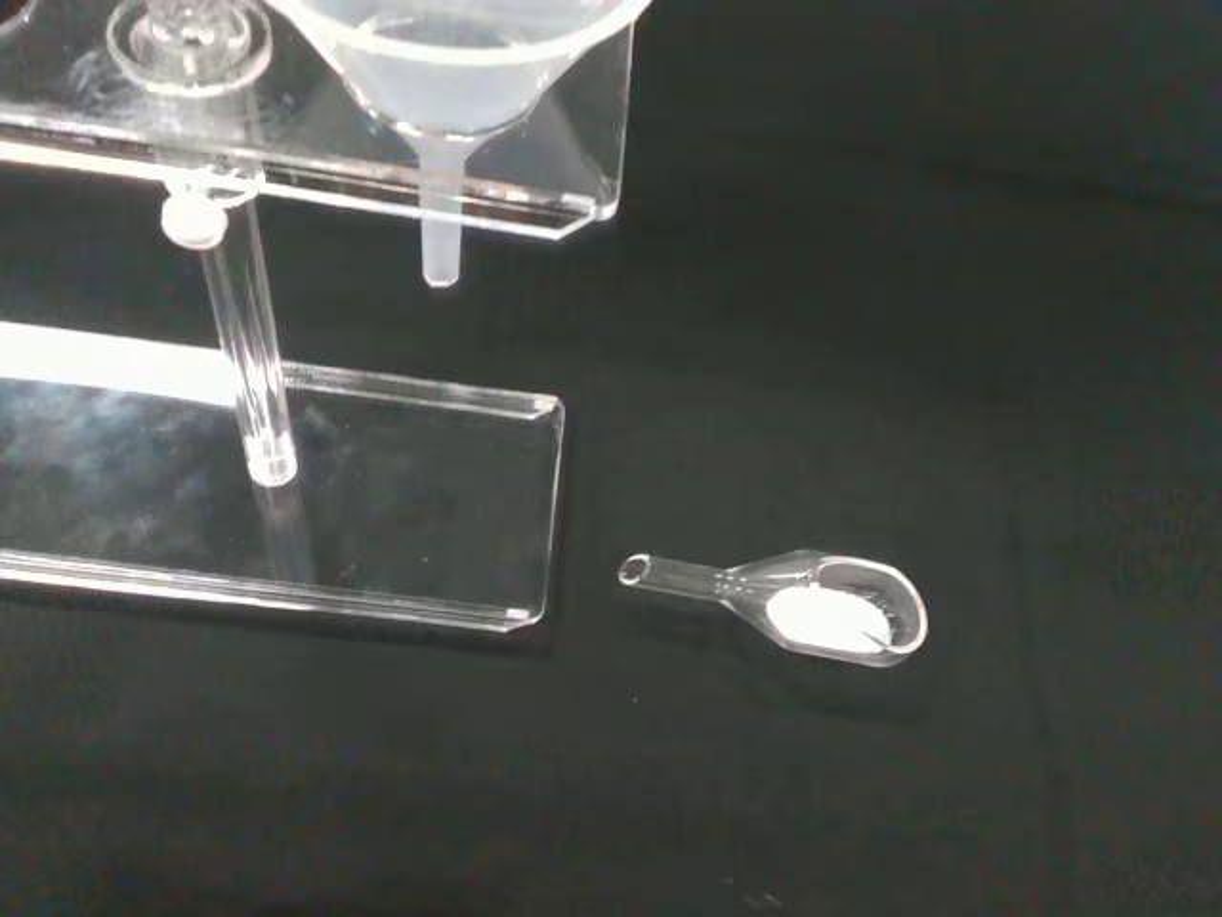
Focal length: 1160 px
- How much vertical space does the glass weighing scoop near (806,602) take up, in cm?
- approx. 1.9cm
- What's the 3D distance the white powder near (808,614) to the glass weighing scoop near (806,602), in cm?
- approx. 0.4cm
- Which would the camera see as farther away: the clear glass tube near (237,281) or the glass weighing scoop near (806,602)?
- the glass weighing scoop
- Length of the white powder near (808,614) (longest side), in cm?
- approx. 4.4cm
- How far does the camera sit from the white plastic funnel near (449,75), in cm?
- approx. 22.8cm
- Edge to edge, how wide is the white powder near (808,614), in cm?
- approx. 2.0cm
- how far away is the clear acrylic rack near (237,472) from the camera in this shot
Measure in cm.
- approx. 41.2cm
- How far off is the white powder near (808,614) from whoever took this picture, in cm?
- approx. 40.8cm
